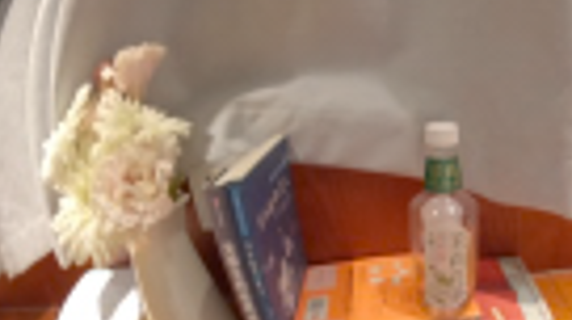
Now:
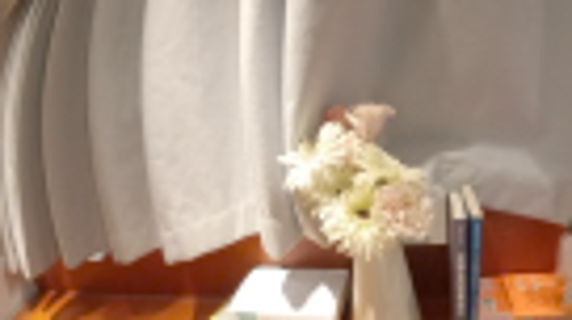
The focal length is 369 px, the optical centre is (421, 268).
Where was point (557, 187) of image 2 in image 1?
[418, 122]
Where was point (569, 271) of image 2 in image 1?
[428, 255]
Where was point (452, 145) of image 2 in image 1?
[263, 81]
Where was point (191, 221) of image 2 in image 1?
[18, 228]
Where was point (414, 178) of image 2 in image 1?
[154, 137]
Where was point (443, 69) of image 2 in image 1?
out of view
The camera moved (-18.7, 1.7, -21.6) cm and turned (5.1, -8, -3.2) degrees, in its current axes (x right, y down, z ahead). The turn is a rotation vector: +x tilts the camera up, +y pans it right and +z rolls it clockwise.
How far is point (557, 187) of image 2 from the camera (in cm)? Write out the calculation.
Match in image 1: (418, 122)
Lens distortion: too large to triangulate
Depth ~ 64.3 cm
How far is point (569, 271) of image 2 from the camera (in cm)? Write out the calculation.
Match in image 1: (428, 255)
Lens distortion: too large to triangulate
Depth ~ 57.0 cm
